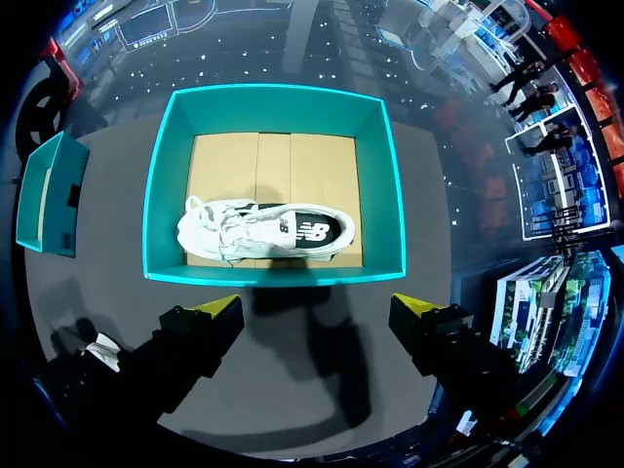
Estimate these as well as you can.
How wide should I open the fingers to get around the white shoe at (264, 232)? Report lengths in centimetres. Tell me briefly.
7.4cm or so.
i need the depth for the teal shoebox at (161, 195)
Report lengths in centimetres. Tell me briefly.
Depth: 24.6cm.
